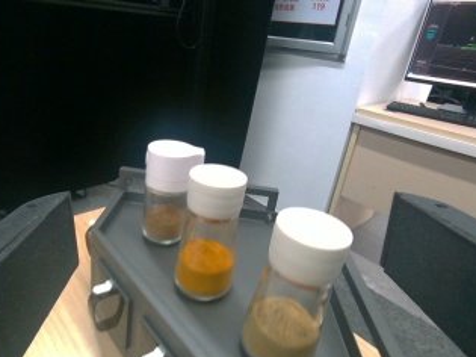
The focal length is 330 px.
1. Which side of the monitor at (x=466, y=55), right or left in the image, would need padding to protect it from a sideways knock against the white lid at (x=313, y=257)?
left
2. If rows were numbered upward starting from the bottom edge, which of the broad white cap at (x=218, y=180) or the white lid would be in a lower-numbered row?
the white lid
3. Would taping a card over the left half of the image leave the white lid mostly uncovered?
yes
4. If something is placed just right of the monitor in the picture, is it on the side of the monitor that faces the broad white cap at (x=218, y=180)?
no
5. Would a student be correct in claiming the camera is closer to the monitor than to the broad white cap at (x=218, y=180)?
no
